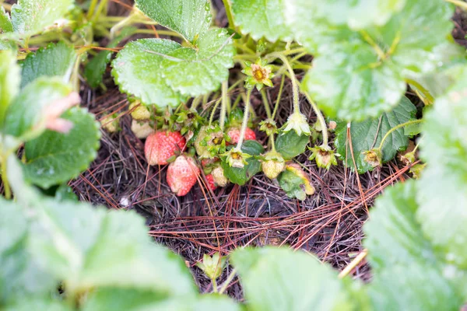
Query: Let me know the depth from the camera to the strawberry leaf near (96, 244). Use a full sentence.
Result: The camera depth at the strawberry leaf near (96, 244) is 31.2 centimetres.
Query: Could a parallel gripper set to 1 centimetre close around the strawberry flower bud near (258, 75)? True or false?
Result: false
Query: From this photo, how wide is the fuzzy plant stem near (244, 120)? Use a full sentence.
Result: The width of the fuzzy plant stem near (244, 120) is 0.3 centimetres.
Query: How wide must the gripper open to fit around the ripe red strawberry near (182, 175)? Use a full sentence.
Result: The ripe red strawberry near (182, 175) has a width of 2.1 centimetres.
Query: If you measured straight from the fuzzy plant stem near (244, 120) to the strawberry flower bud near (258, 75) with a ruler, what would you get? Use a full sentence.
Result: Going straight from the fuzzy plant stem near (244, 120) to the strawberry flower bud near (258, 75) covers 3.2 centimetres.
